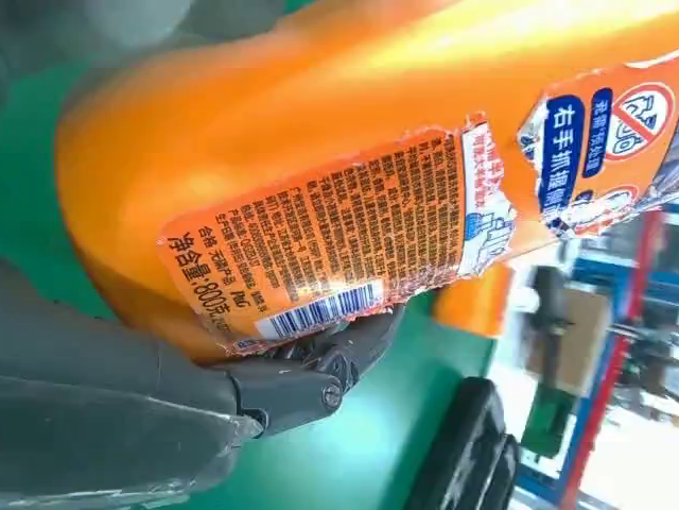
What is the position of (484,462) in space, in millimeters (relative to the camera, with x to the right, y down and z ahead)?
(222, 321, 723)

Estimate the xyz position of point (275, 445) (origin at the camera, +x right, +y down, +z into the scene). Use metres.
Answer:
(-0.050, 0.147, 0.348)

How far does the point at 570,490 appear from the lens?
2132 mm

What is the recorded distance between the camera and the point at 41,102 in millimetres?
168

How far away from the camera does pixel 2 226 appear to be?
0.165m

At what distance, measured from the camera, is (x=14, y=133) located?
0.531 ft

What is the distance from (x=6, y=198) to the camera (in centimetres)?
16.5

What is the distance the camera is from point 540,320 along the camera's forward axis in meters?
0.901

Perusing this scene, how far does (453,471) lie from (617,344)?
1829 mm

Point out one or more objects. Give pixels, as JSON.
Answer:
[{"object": "label", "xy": [328, 234]}, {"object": "held bottle", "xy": [361, 138]}]

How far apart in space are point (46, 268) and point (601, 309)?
108.1 centimetres

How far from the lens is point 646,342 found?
3300 millimetres

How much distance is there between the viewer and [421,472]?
2.021 feet
